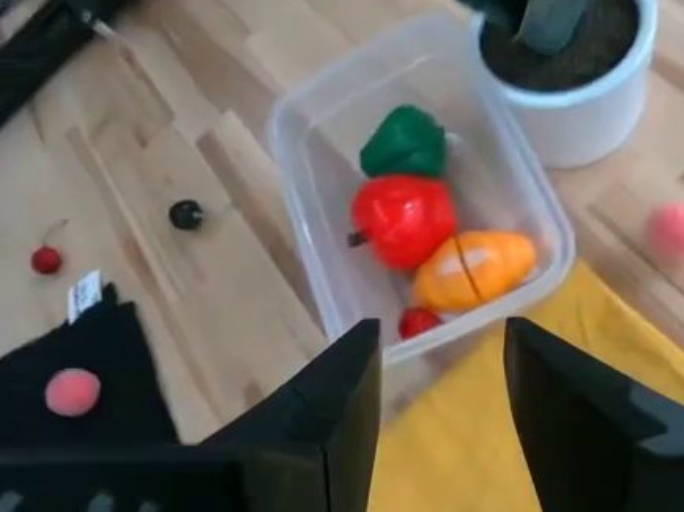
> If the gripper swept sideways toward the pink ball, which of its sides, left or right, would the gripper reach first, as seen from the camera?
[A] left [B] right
[A]
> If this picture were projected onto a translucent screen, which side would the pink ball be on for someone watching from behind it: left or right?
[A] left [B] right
[A]
